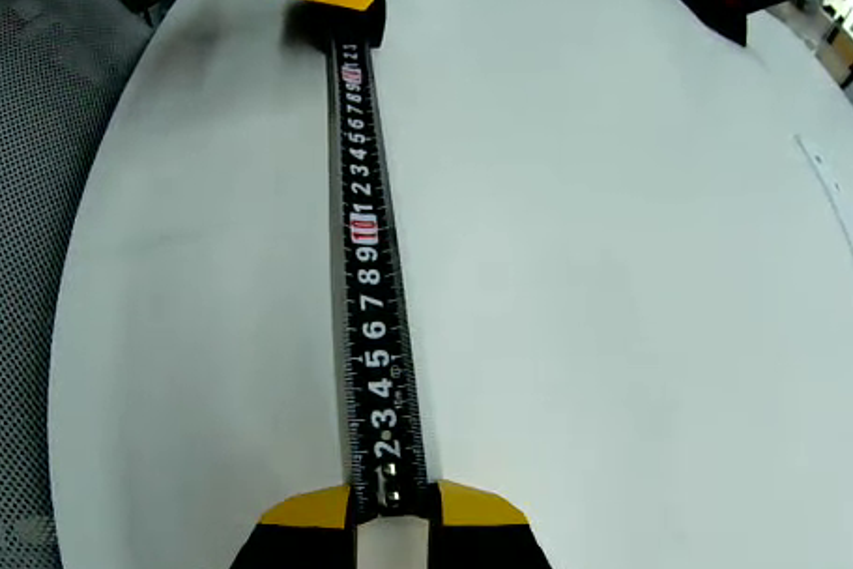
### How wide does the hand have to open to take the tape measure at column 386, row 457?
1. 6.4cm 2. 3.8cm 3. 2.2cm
3. 2.2cm

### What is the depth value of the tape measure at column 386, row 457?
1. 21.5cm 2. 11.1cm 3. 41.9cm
2. 11.1cm

